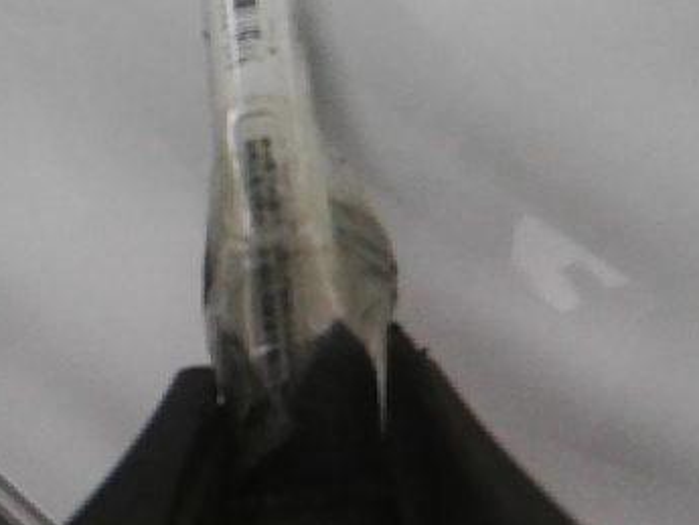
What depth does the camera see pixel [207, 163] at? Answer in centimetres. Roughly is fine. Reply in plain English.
Approximately 22 cm.

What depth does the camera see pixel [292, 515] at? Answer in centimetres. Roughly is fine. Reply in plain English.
Approximately 8 cm.

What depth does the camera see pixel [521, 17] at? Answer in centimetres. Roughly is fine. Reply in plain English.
Approximately 17 cm.

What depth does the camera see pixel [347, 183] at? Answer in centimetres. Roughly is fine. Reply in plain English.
Approximately 16 cm.

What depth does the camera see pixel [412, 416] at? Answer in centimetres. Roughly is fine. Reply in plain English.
Approximately 11 cm.

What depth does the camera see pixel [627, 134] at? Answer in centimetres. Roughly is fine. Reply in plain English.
Approximately 17 cm.

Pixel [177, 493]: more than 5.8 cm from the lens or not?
Yes

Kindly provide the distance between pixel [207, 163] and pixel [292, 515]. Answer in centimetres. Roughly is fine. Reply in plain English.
About 15 cm, straight-line.

